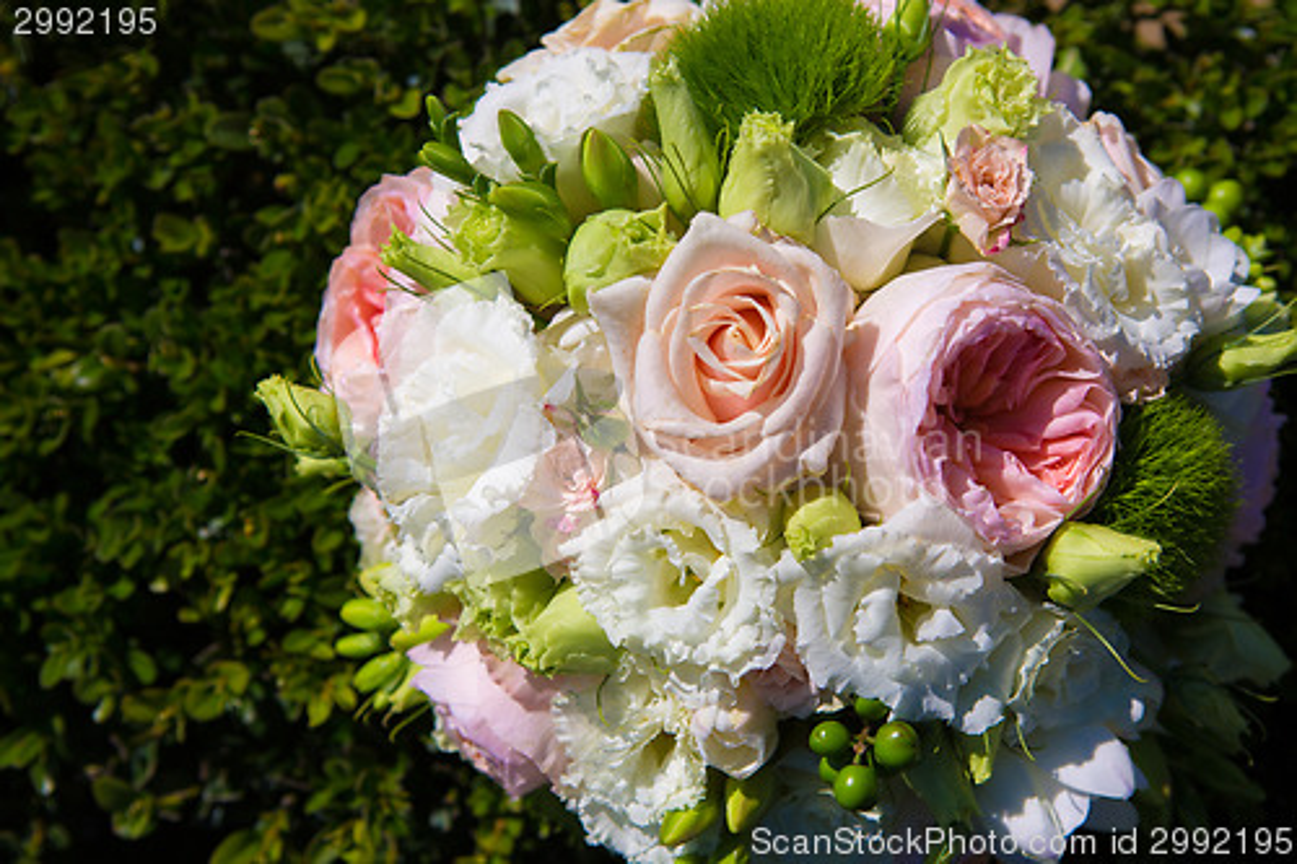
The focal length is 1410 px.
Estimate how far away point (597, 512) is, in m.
0.360
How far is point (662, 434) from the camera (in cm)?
33.7
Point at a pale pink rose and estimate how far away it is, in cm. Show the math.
Location: (976, 406)
Edge pixels: (862, 304), (1088, 504)
Apparent span = √((1088 - 862)² + (504 - 304)²) = 302 px
Real span ≈ 7.5 cm
Depth = focal length · real span / apparent span = 1410 · 7.5 / 302 = 35.0 cm
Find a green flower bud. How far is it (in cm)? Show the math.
Location: (683, 144)
Edge pixels: (665, 63), (699, 208)
Apparent span = √((699 - 665)² + (208 - 63)²) = 149 px
Real span ≈ 3.9 cm
Depth = focal length · real span / apparent span = 1410 · 3.9 / 149 = 36.9 cm
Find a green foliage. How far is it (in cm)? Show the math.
Location: (1171, 491)
Edge pixels: (1168, 395), (1176, 598)
Apparent span = √((1176 - 1168)² + (598 - 395)²) = 203 px
Real span ≈ 5.4 cm
Depth = focal length · real span / apparent span = 1410 · 5.4 / 203 = 37.5 cm
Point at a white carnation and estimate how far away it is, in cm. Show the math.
Location: (460, 432)
Edge pixels: (455, 574), (457, 289)
Apparent span = √((457 - 455)² + (574 - 289)²) = 285 px
Real span ≈ 7.2 cm
Depth = focal length · real span / apparent span = 1410 · 7.2 / 285 = 35.6 cm
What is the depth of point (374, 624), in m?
0.453
